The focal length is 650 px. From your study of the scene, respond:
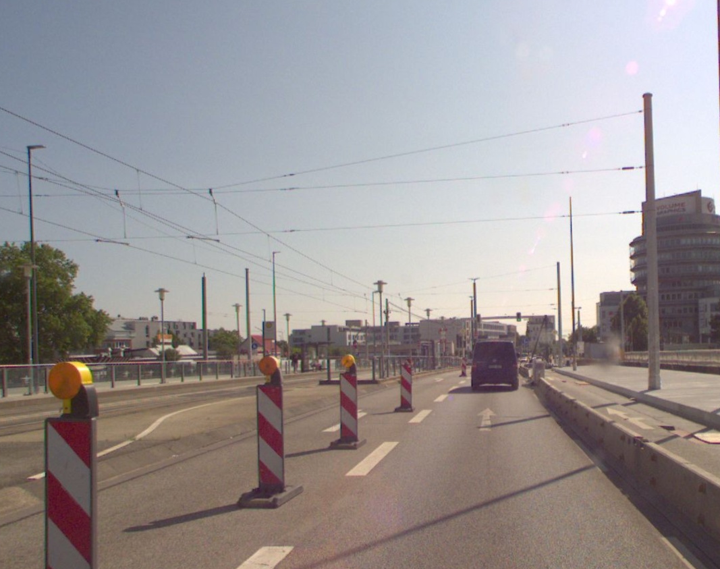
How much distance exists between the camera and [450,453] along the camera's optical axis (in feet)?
30.9

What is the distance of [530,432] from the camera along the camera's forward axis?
11.6 meters

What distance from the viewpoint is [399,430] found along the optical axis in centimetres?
1264

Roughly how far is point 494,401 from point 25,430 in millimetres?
11808

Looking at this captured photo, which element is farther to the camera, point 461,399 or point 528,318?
point 528,318

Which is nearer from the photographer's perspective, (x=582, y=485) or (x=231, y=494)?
(x=582, y=485)

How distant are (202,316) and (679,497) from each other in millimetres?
70516

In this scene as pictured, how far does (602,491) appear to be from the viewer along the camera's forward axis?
6.47 metres

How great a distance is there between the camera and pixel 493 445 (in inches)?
399

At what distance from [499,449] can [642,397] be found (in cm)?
1137

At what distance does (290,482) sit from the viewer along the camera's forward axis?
291 inches

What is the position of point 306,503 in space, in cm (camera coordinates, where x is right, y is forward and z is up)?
(-51, 684, -223)

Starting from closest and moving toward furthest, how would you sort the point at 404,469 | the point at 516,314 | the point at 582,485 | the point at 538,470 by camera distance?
the point at 582,485 < the point at 538,470 < the point at 404,469 < the point at 516,314

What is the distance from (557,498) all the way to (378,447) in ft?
14.6

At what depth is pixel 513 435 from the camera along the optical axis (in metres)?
11.4

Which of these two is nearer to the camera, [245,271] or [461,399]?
[461,399]

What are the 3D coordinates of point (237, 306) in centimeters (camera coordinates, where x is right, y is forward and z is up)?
(-711, 4234, -135)

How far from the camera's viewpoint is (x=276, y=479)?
7.08 metres

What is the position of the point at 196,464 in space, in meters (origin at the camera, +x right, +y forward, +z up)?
(-2.14, 9.29, -2.42)

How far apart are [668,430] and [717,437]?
0.87 m

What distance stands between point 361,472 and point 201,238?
55.4 ft

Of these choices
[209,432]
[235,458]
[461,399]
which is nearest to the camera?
[235,458]

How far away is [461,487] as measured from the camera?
702 cm
